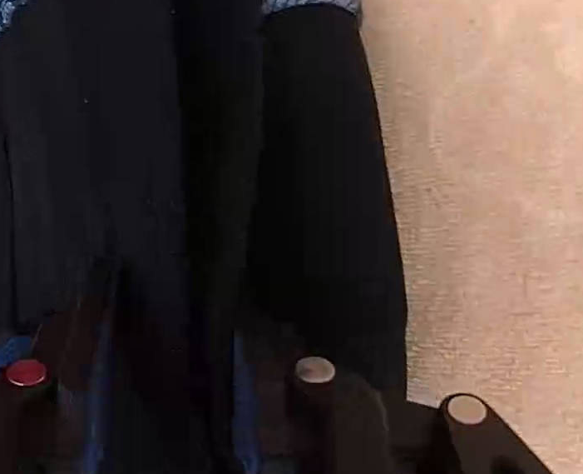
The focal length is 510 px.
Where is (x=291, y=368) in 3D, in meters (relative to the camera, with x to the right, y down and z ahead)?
(0.001, 0.022, 0.086)

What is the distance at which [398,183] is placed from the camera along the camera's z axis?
14.7 centimetres

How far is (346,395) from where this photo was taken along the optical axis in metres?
0.079

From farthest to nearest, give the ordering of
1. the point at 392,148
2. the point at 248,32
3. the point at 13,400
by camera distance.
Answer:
the point at 392,148 → the point at 248,32 → the point at 13,400

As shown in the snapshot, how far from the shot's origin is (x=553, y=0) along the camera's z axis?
0.110 metres

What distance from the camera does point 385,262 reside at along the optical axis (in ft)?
0.415

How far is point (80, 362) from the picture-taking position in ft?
0.266

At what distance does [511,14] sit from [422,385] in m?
0.105

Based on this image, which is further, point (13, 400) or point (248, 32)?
point (248, 32)

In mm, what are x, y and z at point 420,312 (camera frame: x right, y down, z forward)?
(38, 23, 146)

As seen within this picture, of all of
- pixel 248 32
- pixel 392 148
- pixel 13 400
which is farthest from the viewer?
pixel 392 148

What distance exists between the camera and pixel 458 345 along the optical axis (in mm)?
139

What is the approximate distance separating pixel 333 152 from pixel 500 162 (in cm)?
4.6

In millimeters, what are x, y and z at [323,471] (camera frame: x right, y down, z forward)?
(6, 33, 66)

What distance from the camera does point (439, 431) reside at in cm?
7.7

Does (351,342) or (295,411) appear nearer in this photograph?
(295,411)

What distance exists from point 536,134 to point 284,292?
0.075 metres

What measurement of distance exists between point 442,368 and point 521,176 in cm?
5.7

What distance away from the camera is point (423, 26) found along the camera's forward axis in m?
0.134

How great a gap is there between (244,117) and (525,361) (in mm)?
98

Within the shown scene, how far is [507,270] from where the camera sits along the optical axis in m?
0.129
